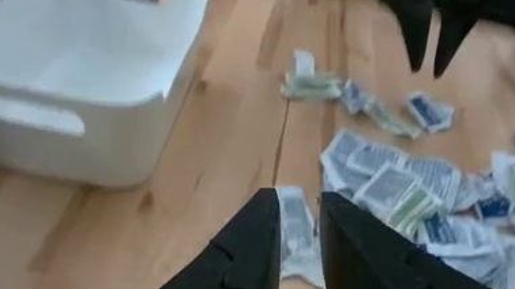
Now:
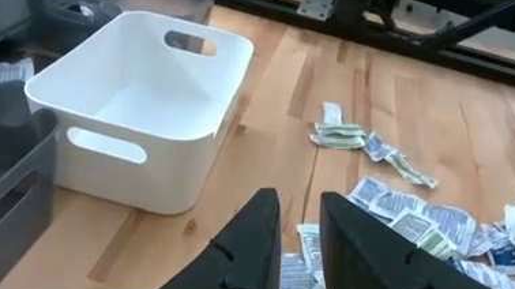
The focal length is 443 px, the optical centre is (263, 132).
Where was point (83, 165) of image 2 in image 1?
[11, 140]
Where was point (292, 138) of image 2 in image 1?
[260, 92]
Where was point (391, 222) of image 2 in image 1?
[371, 180]
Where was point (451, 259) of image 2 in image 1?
[436, 216]
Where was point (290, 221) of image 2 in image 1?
[260, 186]
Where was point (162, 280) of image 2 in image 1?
[115, 264]
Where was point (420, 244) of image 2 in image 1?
[403, 206]
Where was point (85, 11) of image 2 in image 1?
out of view
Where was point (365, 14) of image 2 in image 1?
out of view
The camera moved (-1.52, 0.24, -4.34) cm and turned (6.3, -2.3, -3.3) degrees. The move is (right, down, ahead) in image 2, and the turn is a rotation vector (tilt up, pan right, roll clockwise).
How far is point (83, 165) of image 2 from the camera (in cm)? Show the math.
In image 1: (11, 140)
Lens distortion: small
With the camera's turn undone = (11, 140) rotated by (-6.3, 2.3, 3.3) degrees = (31, 174)
Shift in x = 31 - 83 = -52 px
Pixels from centre = 31 - 263 = -232 px
Depth = (focal length * move right - pixels from centre * move ahead) / shift = (443 * (-1.52) - (-232) * (-4.34)) / (-52) = (-673.36 - 1006.88) / (-52) = -1680.24 / (-52) = 32.3 cm
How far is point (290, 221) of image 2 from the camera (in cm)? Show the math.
In image 1: (260, 186)
Lens distortion: small
With the camera's turn undone = (260, 186) rotated by (-6.3, 2.3, 3.3) degrees = (273, 237)
Shift in x = 273 - 290 = -17 px
Pixels from centre = 273 - 263 = 10 px
Depth = (focal length * move right - pixels from centre * move ahead) / shift = (443 * (-1.52) - 10 * (-4.34)) / (-17) = (-673.36 - (-43.4)) / (-17) = -629.96 / (-17) = 37.1 cm
